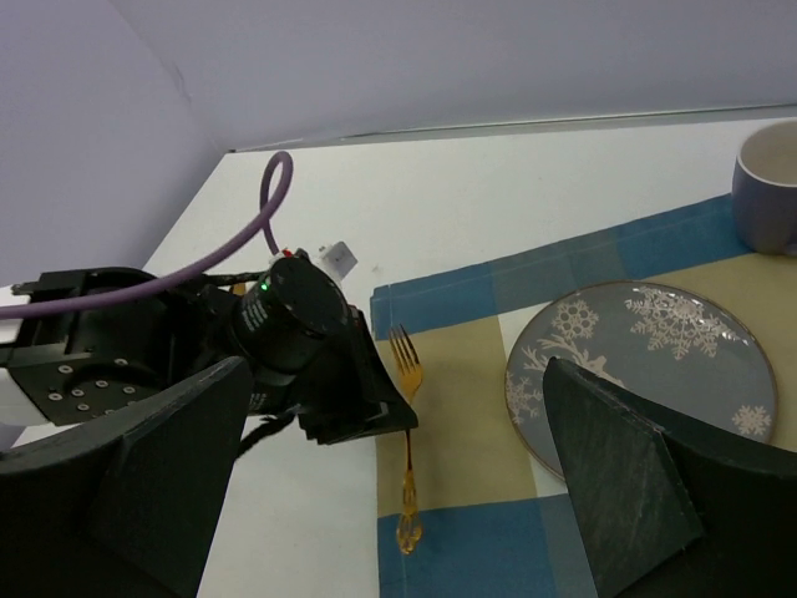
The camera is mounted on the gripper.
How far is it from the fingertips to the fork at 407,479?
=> My estimate: 33.2 centimetres.
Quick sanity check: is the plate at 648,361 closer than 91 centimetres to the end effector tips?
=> Yes.
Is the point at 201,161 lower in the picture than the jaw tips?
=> No.
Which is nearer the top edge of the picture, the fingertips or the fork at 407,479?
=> The fingertips are closer to the top edge than the fork at 407,479.
